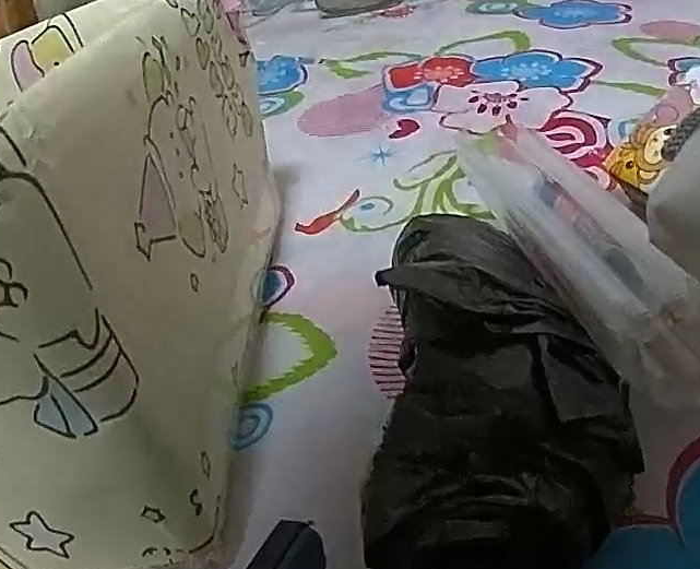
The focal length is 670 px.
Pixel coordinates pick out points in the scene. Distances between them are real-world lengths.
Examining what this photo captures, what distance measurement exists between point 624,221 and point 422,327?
62mm

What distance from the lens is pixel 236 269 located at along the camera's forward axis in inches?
7.02

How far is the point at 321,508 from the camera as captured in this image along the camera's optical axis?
14.3 cm

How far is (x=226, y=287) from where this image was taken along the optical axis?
6.59 inches

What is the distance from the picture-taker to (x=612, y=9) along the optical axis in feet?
1.463

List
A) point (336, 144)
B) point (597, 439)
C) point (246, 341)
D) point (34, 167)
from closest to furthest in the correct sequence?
point (34, 167) < point (597, 439) < point (246, 341) < point (336, 144)

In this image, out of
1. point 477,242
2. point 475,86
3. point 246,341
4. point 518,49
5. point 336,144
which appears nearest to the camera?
point 477,242

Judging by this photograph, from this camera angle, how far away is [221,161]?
178mm

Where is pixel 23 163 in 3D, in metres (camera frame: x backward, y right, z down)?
(-0.087, -0.047, -0.018)

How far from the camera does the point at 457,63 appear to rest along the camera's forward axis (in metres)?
0.376

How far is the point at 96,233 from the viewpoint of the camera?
10.5 cm

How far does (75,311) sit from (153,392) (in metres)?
0.025

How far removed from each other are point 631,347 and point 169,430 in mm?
94

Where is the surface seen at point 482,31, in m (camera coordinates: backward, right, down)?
(-0.430, 0.081, -0.174)

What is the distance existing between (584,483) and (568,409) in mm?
14

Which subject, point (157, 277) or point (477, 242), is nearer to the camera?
point (157, 277)

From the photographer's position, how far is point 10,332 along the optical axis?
0.095 metres

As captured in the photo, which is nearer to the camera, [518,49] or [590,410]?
[590,410]

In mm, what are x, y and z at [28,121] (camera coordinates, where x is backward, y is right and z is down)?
(-89, -48, -24)

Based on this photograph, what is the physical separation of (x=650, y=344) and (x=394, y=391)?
2.55 inches

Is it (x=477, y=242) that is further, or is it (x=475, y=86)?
(x=475, y=86)

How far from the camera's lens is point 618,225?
0.154 meters
